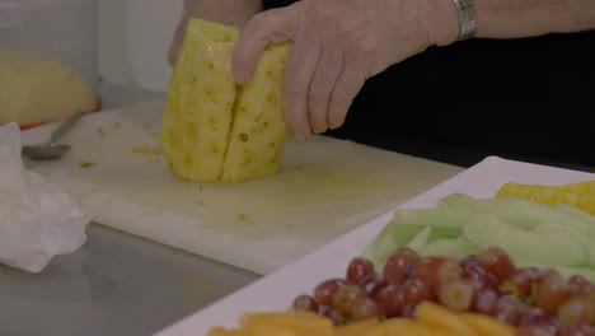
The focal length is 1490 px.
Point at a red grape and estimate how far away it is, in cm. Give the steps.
Pixel: (436, 270)
Edges: (415, 270), (459, 271)
Apparent size = sqrt((459 - 415)^2 + (271 - 270)^2) = 44 px
True size: about 2.5 cm
Depth = focal length * true size / apparent size = 1490 * 2.5 / 44 = 84.7 cm
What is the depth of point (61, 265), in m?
1.00
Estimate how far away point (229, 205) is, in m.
1.12
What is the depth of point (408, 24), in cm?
119.3
